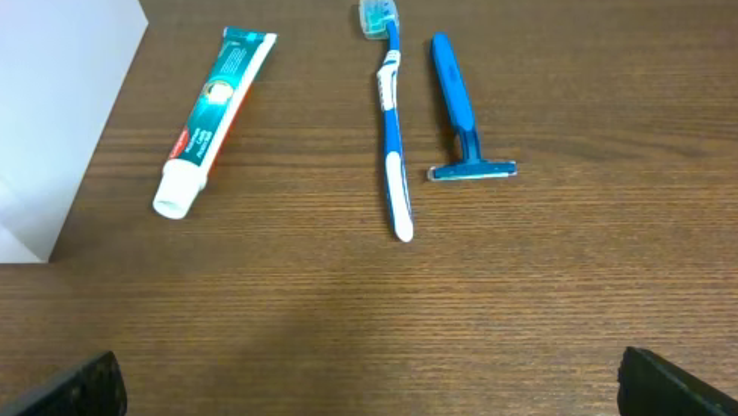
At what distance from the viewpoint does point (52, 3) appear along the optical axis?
231 millimetres

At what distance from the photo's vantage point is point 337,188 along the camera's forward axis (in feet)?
0.838

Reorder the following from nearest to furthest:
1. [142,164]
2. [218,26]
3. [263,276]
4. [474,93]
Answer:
[263,276], [142,164], [474,93], [218,26]

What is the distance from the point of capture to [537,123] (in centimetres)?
27.9

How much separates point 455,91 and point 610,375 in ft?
0.522

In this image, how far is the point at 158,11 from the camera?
0.350 m

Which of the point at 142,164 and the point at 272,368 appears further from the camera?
the point at 142,164

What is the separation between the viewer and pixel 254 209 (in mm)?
249

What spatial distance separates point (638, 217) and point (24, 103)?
11.49 inches

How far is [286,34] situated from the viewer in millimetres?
331

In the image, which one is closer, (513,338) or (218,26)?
(513,338)

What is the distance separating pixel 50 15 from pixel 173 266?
0.135m

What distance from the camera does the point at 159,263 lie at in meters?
0.232

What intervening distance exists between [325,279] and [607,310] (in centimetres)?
12.4

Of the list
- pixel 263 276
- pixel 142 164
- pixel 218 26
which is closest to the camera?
pixel 263 276

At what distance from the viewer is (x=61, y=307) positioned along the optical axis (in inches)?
8.65

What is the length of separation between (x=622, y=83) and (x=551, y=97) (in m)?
0.046

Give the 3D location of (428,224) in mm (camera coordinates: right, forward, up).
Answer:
(29, 242, -8)

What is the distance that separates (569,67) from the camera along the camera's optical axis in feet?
1.001

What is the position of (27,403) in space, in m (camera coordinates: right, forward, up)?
(-0.050, 0.071, -0.029)

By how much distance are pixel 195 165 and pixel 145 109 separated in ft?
0.261

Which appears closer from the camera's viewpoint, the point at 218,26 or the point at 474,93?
the point at 474,93

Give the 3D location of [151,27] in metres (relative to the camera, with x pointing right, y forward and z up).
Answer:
(-0.153, 0.339, 0.127)
